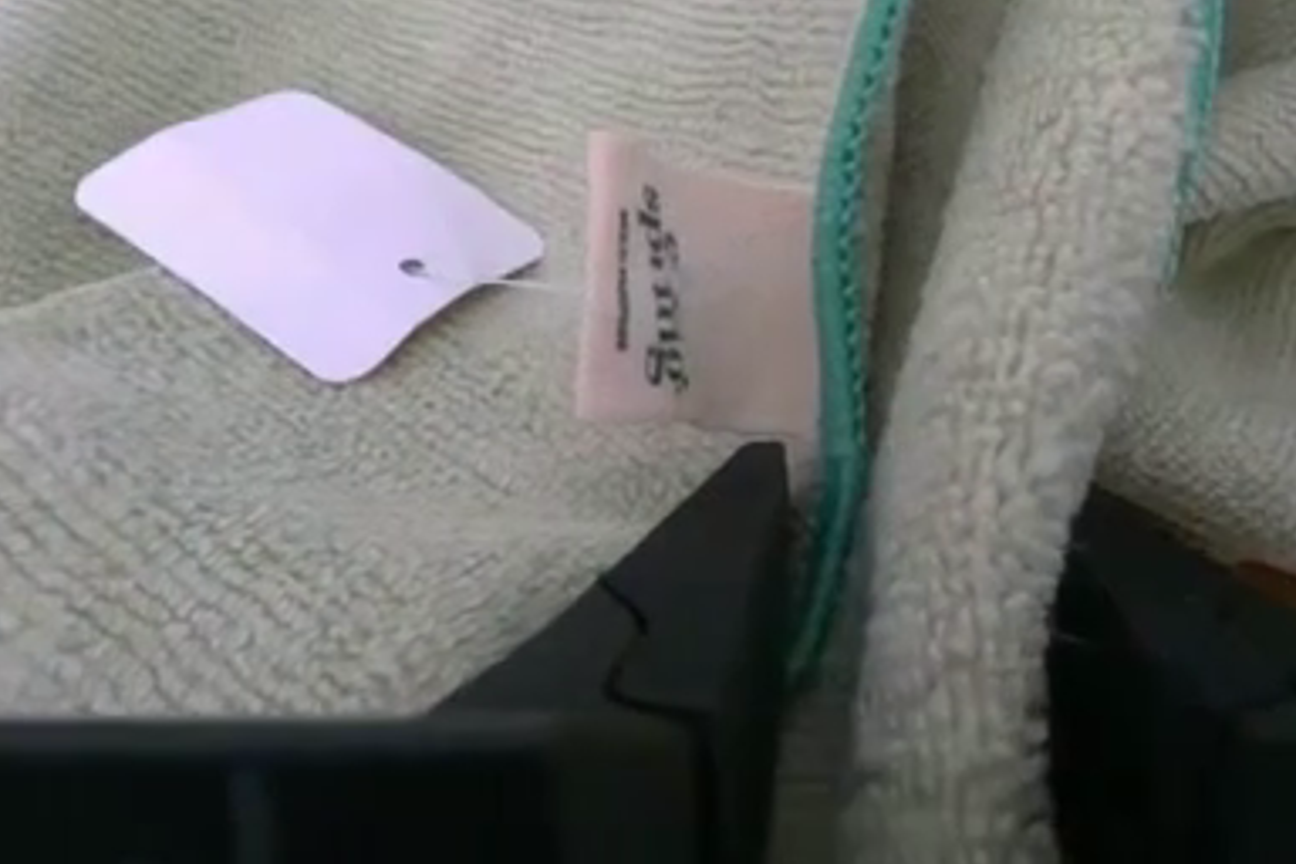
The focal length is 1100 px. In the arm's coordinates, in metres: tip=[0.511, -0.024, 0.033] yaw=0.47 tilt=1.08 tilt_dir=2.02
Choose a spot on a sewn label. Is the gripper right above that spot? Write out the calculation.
Sewn label: pixel (690, 322)
Where the gripper would land: (889, 497)
Gap right in the picture ≈ -0.021 m
Gap up in the picture ≈ 0.022 m
Picture right, in the arm's axes = (cos(yaw), sin(yaw)) = (cos(0.47), sin(0.47)) = (0.892, 0.453)
Picture up, in the arm's axes = (-sin(yaw), cos(yaw)) = (-0.453, 0.892)
Move = gap right · picture right + gap up · picture up = -0.021 · (0.892, 0.453) + 0.022 · (-0.453, 0.892) = (-0.029, 0.010) m
Goal = tip + move = (0.511, -0.024) + (-0.029, 0.010) = (0.482, -0.014) m
Distance to move = √((-0.029)² + 0.010²) = 0.031 m
Lined up (within 0.02 m)? 0.031 ≥ 0.02, so no
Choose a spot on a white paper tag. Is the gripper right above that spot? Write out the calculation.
White paper tag: pixel (308, 227)
Where the gripper would land: (889, 497)
Gap right in the picture ≈ -0.069 m
Gap up in the picture ≈ 0.038 m
Picture right, in the arm's axes = (cos(yaw), sin(yaw)) = (cos(0.47), sin(0.47)) = (0.892, 0.453)
Picture up, in the arm's axes = (-sin(yaw), cos(yaw)) = (-0.453, 0.892)
Move = gap right · picture right + gap up · picture up = -0.069 · (0.892, 0.453) + 0.038 · (-0.453, 0.892) = (-0.079, 0.003) m
Goal = tip + move = (0.511, -0.024) + (-0.079, 0.003) = (0.432, -0.021) m
Distance to move = √((-0.079)² + 0.003²) = 0.079 m
Lined up (within 0.02 m)? 0.079 ≥ 0.02, so no
